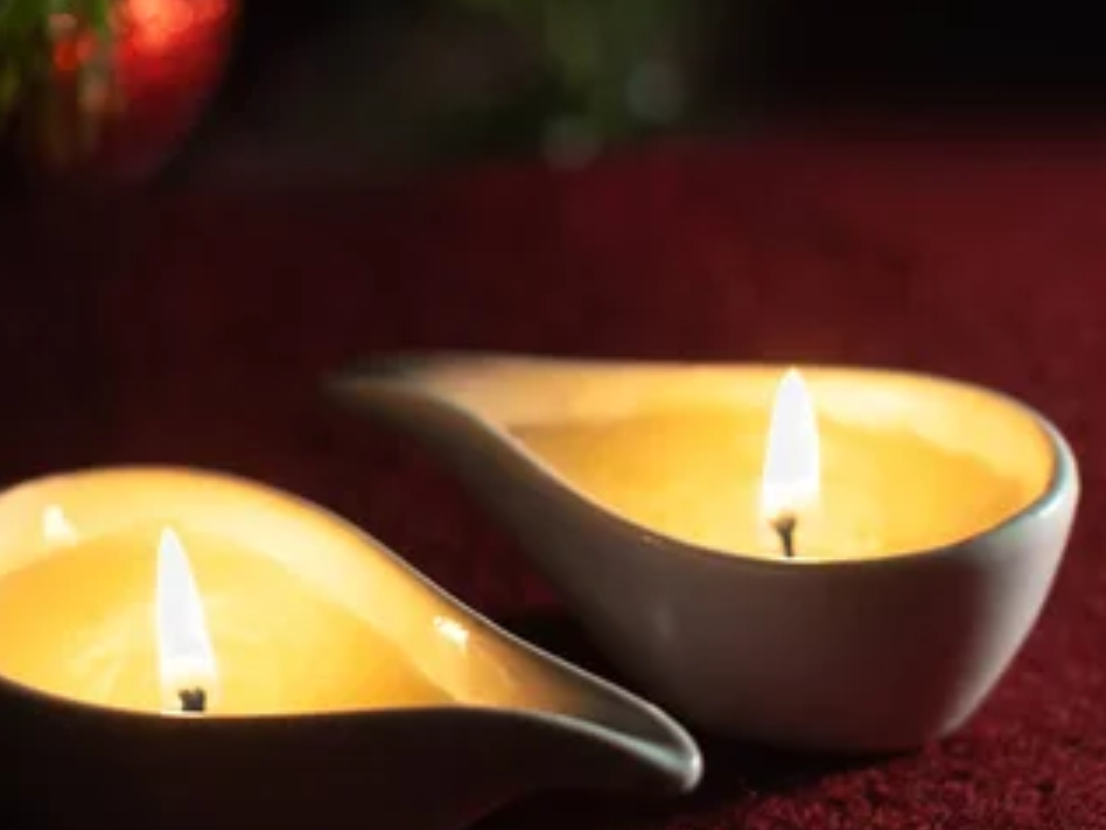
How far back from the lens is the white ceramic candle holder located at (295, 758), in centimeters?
The camera is 44.7 centimeters from the white ceramic candle holder located at (295, 758).
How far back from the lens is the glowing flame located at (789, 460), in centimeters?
The camera is 51.2 centimeters from the glowing flame located at (789, 460).
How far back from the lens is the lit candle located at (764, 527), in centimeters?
The camera is 51.4 centimeters from the lit candle located at (764, 527).
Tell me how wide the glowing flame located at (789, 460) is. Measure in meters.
My estimate is 0.007 meters.
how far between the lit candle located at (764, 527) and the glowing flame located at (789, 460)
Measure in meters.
Somewhere around 0.011 meters.
